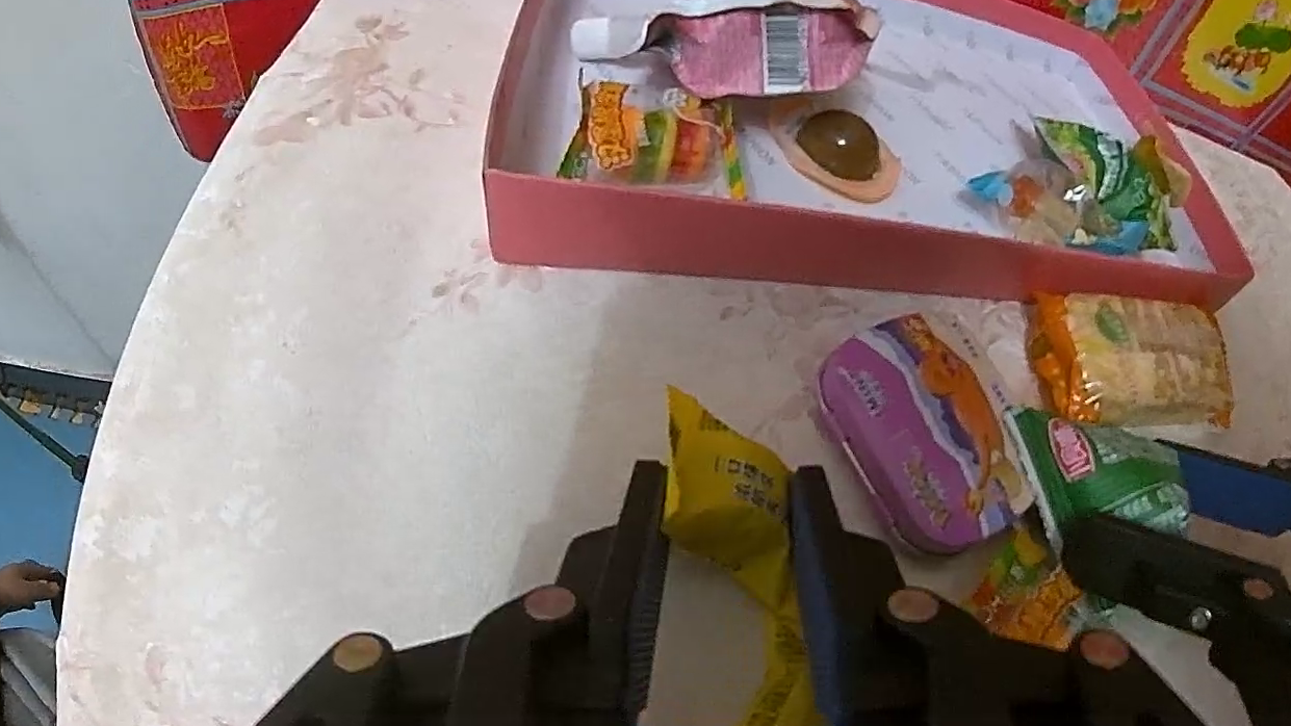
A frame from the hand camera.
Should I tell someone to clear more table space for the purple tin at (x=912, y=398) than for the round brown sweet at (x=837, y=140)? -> yes
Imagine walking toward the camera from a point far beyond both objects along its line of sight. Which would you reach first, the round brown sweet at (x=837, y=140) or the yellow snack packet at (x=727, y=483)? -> the round brown sweet
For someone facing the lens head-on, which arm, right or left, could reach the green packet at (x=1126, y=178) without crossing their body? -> left
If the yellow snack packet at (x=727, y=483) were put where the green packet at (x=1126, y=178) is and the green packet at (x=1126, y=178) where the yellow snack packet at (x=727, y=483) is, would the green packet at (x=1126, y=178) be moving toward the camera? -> yes
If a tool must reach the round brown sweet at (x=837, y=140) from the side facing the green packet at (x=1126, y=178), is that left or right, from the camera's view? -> right
